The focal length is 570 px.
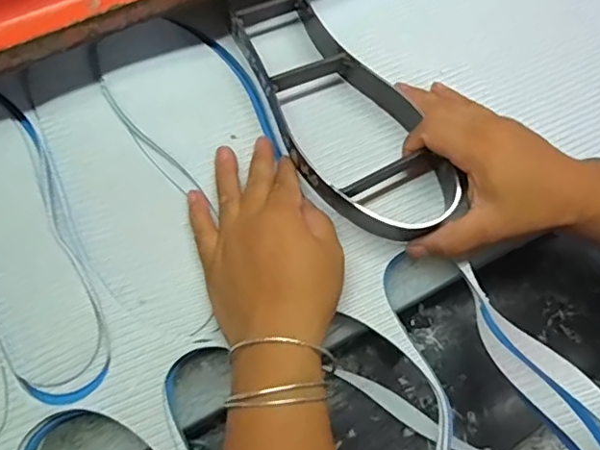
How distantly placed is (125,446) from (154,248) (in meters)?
0.13

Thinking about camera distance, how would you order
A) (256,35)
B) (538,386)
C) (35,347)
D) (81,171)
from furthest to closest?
1. (256,35)
2. (81,171)
3. (35,347)
4. (538,386)

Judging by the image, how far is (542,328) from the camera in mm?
436

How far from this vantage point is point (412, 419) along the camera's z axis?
405 mm

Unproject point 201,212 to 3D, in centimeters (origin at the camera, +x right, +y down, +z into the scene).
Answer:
(-7.0, -0.9, 40.4)

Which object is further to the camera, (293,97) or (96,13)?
(293,97)

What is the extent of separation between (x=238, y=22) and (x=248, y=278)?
20.8 centimetres

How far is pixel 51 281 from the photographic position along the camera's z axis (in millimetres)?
385

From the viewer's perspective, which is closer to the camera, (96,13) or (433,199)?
(96,13)

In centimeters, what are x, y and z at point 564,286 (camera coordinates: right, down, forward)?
(21.0, 4.8, 44.6)

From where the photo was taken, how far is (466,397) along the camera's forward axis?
0.41 meters

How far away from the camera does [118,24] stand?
15.37 inches

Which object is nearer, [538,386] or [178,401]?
[538,386]

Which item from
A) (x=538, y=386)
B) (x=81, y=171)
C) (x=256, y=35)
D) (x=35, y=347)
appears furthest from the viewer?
(x=256, y=35)

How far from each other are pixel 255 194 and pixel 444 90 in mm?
177

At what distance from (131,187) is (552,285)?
33.4 centimetres

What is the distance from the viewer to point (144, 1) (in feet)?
1.27

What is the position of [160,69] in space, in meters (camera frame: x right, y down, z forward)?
(-0.110, -0.123, 0.445)

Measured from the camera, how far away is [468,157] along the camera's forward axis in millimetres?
377

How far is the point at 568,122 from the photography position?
461 millimetres

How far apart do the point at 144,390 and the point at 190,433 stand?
6.0 cm

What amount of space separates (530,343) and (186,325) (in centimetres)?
21.8

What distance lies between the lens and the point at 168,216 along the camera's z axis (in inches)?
16.03
